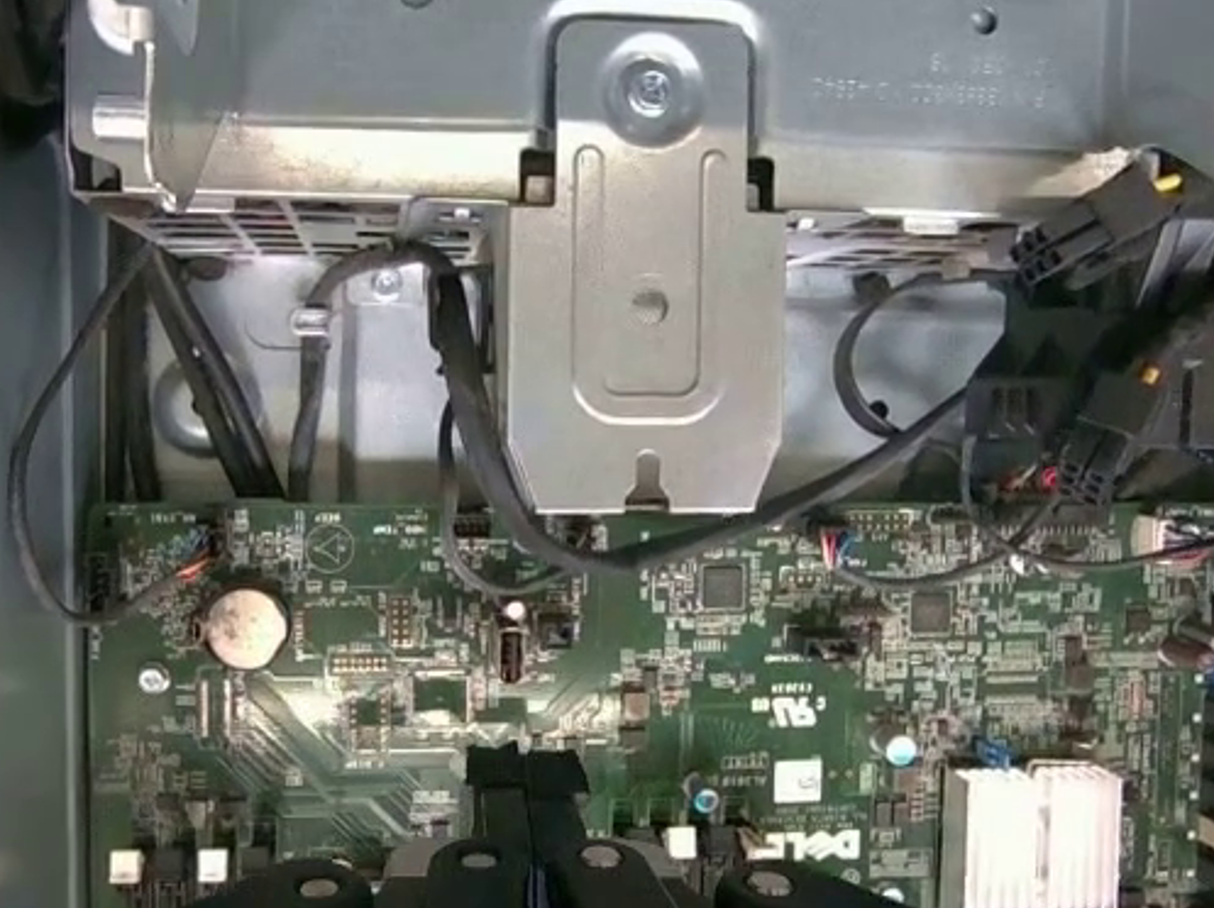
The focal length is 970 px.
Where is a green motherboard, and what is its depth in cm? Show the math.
Pixel: (770, 706)
Opposite edges: (91, 715), (1194, 770)
Size in the image = √((1194 - 91)² + (770 - 715)²) = 1104 px
True size ≈ 30.4 cm
Depth = focal length · true size / size in the image = 970 · 30.4 / 1104 = 26.7 cm
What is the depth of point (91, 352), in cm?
24.8
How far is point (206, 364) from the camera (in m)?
0.249
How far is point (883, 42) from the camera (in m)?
0.169
